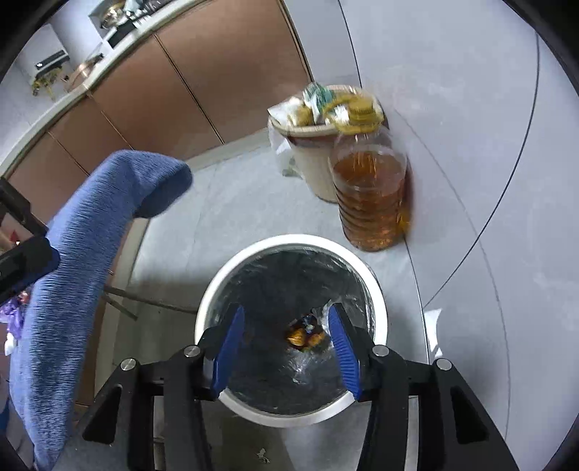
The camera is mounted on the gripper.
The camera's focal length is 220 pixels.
**Question:** does the spot at (397,240) exceed 110 centimetres in distance from the camera
**Answer:** nope

**Question:** depth of the spot at (429,136)
[centimeters] Just the number.
**Answer:** 23.8

**Question:** Which sits further from the lens, the spot at (304,248) or the spot at (414,223)?
**Answer:** spot at (414,223)

**Question:** Work out how far the spot at (129,144) is from the camera's viewpoint. [centimeters] Just the number.
**Answer:** 80.9

**Question:** Of the spot at (337,396) and the spot at (237,275), which has the smaller depth?
**Answer:** spot at (337,396)

